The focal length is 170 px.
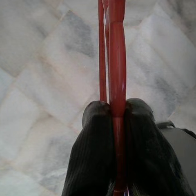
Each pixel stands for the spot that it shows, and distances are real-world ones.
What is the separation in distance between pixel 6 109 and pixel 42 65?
8.63 inches

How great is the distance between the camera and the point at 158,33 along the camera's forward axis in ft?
1.956

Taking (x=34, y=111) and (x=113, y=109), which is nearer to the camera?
(x=113, y=109)

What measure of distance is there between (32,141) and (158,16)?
2.192 ft

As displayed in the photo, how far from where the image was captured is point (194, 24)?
0.588 m

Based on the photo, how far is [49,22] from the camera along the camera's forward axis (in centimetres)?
61.7

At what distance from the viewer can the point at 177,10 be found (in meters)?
0.591

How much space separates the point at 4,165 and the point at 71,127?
1.040 ft

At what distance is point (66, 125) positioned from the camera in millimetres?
628

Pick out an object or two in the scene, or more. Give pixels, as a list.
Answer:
- red hanger [111, 61]

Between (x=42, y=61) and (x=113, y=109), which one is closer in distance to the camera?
(x=113, y=109)

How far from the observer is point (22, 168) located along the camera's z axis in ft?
2.159

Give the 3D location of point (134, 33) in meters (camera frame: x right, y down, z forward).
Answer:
(0.137, -0.237, 0.600)

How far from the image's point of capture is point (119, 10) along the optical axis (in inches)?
3.26

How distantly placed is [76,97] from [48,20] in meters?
0.307

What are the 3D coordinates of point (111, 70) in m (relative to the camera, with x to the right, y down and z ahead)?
(0.007, -0.013, 0.079)

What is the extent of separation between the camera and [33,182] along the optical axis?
66.0cm
